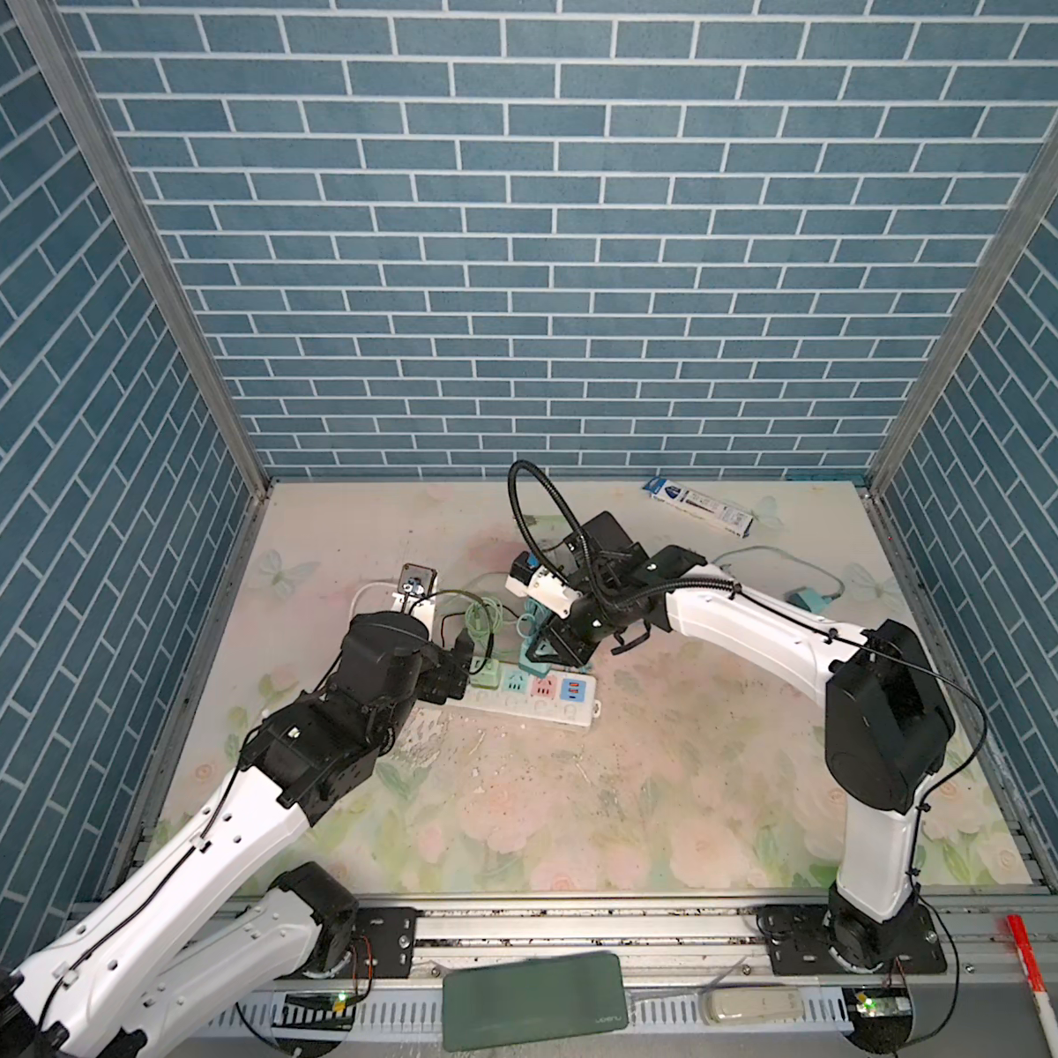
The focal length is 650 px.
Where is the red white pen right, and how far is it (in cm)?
(1016, 923), 76.0 cm
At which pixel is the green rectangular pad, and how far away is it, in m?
(540, 1000), 0.706 m
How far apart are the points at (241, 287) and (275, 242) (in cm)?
10.0
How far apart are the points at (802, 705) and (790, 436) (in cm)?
51.5
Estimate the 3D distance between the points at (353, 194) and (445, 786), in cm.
80.7
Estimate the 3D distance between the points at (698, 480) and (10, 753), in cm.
110.2
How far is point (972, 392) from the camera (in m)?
1.02
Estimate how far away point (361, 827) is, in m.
0.84
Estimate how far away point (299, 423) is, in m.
1.18
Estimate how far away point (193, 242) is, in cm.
92.5
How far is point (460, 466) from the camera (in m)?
1.26
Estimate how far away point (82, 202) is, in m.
0.81
